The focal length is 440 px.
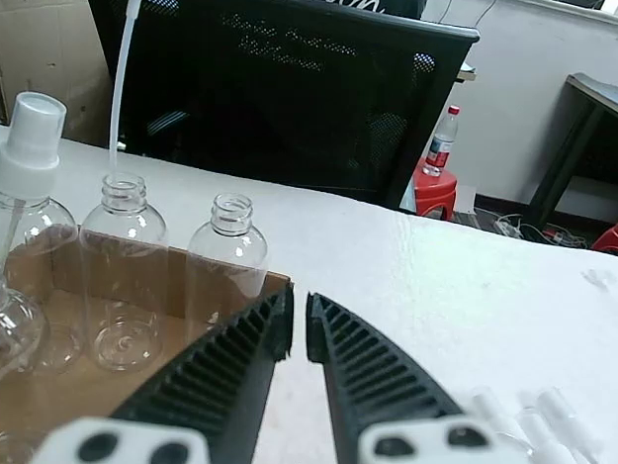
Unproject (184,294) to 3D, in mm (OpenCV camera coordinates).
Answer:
(-76, 38, 272)

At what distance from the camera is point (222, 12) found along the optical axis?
46.7cm

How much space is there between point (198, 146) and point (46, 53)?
2.577 ft

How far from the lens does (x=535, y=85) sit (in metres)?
1.896

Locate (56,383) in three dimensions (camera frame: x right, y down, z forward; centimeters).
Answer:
(-13.0, 7.8, 23.2)

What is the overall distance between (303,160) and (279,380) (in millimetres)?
413

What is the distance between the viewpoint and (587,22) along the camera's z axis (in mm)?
1757

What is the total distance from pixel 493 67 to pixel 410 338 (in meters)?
1.881

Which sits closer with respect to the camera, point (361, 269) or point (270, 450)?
point (270, 450)

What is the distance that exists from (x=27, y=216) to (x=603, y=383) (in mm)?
366

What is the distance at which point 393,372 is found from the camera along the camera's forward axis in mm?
96

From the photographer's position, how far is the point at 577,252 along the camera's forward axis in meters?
0.457

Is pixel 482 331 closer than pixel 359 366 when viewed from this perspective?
No

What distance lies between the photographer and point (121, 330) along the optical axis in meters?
0.254

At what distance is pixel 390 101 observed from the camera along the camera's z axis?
54.5 centimetres

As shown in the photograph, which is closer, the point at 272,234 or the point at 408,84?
the point at 272,234

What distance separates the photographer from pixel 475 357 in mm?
307
